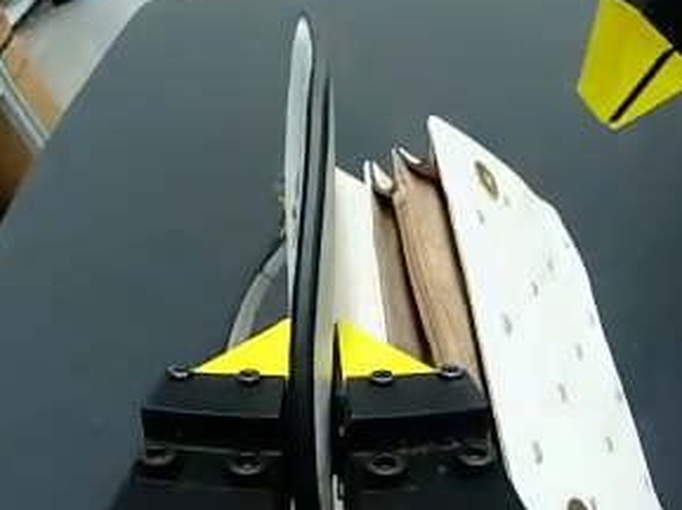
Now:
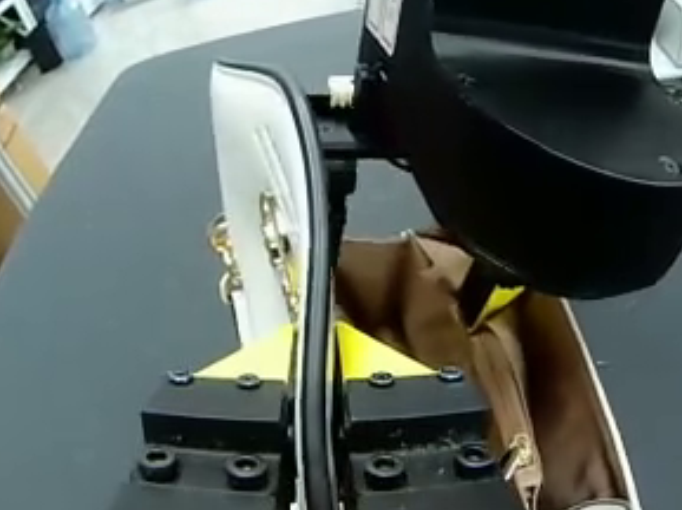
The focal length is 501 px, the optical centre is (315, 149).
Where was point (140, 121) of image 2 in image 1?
[158, 60]
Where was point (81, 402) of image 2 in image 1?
[89, 357]
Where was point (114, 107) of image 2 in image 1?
[131, 44]
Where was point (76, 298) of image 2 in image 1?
[87, 245]
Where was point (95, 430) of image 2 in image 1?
[104, 388]
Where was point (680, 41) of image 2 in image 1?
out of view
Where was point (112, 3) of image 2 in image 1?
out of view
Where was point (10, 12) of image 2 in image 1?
out of view
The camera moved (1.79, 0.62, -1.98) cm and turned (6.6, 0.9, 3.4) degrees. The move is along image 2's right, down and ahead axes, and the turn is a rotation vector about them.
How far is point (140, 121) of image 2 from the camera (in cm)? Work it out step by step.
Same point in image 1: (158, 60)
Lens distortion: too large to triangulate
Depth by eye ~ 63.8 cm
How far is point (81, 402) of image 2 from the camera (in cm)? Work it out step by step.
Same point in image 1: (89, 357)
Lens distortion: too large to triangulate
Depth by eye ~ 32.4 cm
